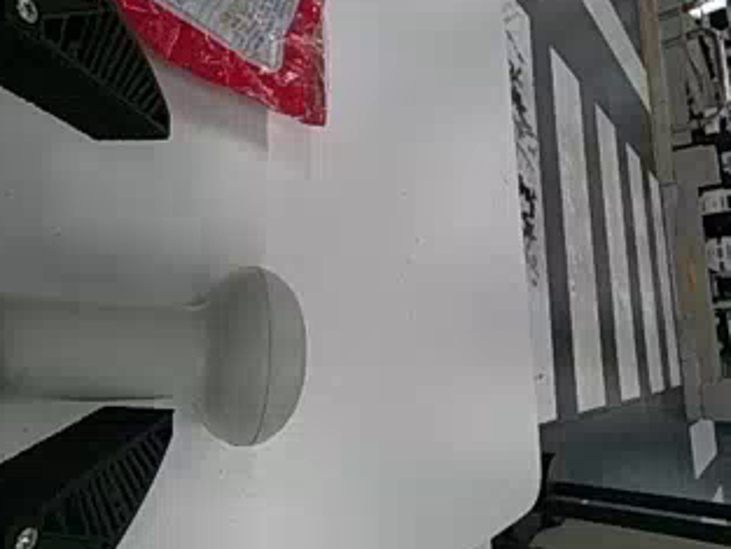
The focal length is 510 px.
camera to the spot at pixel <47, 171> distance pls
19.3 centimetres
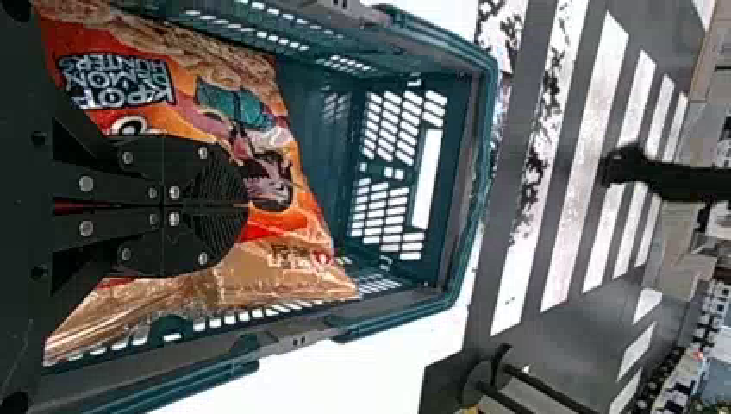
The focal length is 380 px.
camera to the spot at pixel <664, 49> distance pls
359.2 centimetres
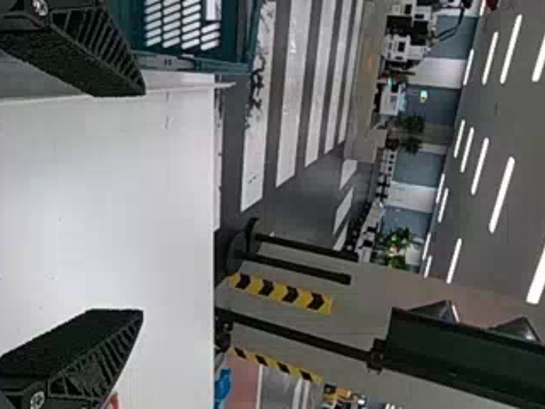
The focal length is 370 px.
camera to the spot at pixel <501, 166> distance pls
616.5 centimetres
